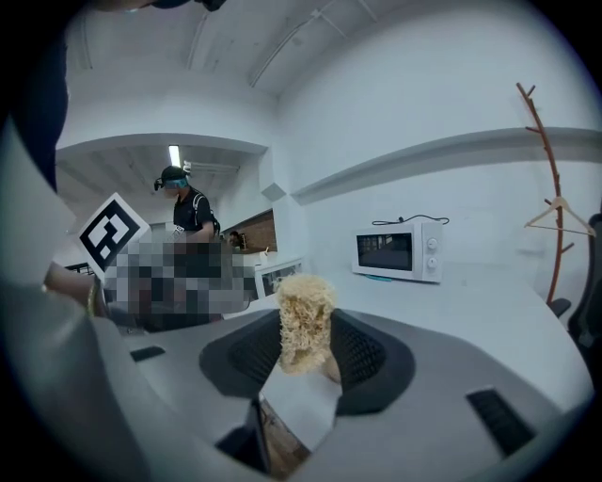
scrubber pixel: [307, 321]
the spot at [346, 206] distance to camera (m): 1.27
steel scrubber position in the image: No steel scrubber in view
